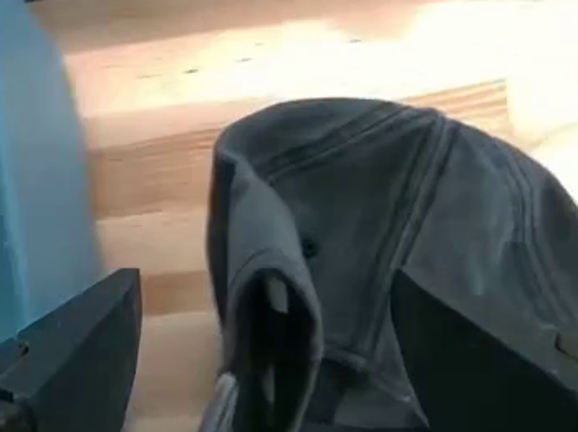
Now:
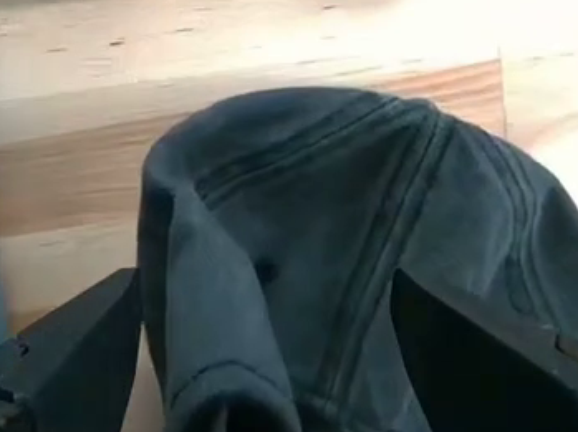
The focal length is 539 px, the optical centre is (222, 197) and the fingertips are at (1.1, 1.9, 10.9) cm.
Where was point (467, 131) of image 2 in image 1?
[469, 133]
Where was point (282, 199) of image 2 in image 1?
[321, 186]
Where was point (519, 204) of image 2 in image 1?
[517, 195]
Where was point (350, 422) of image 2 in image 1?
[378, 374]
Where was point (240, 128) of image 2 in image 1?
[284, 127]
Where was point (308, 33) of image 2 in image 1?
[342, 60]
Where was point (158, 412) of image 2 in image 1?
[216, 359]
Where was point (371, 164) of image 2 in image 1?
[392, 159]
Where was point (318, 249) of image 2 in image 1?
[351, 229]
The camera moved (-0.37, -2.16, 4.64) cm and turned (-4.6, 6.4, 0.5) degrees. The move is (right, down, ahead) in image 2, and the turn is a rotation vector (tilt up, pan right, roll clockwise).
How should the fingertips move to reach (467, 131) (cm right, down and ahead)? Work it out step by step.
Same point in image 1: (469, 133)
Lens distortion: small
Without the rotation = (469, 133) rotated by (4.6, -6.4, -0.5) degrees = (401, 90)
Shift in x = 401 - 467 = -66 px
Pixels from centre = 401 - 222 = 179 px
Depth = (focal length * move right - pixels from centre * move ahead) / shift = (539 * (-0.37) - 179 * 4.64) / (-66) = (-199.43 - 830.56) / (-66) = -1029.99 / (-66) = 15.6 cm
Right of the camera = (x - centre x) * depth / focal length = (467 - 222) * 15.6 / 539 = 7.1 cm
Down from the camera = (y - centre y) * depth / focal length = (131 - 197) * 15.6 / 539 = -1.9 cm
Offset = (right, down, depth) - fingertips = (7.1, -1.9, 15.6) - (1.1, 1.9, 10.9) = (6.0, -3.8, 4.7) cm
Between the fingers? no
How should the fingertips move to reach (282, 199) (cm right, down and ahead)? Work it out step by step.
Same point in image 1: (321, 186)
Lens distortion: small
Without the rotation = (321, 186) rotated by (4.6, -6.4, -0.5) degrees = (260, 142)
Shift in y = 142 - 199 = -57 px
Pixels from centre = 142 - 197 = -55 px
Depth = (focal length * move down - pixels from centre * move ahead) / shift = (539 * (-2.16) - (-55) * 4.64) / (-57) = (-1164.24 - (-255.2)) / (-57) = -909.04 / (-57) = 15.9 cm
Right of the camera = (x - centre x) * depth / focal length = (282 - 222) * 15.9 / 539 = 1.8 cm
Down from the camera = (y - centre y) * depth / focal length = (199 - 197) * 15.9 / 539 = 0.1 cm
Offset = (right, down, depth) - fingertips = (1.8, 0.1, 15.9) - (1.1, 1.9, 10.9) = (0.7, -1.8, 5.0) cm
Between the fingers? no
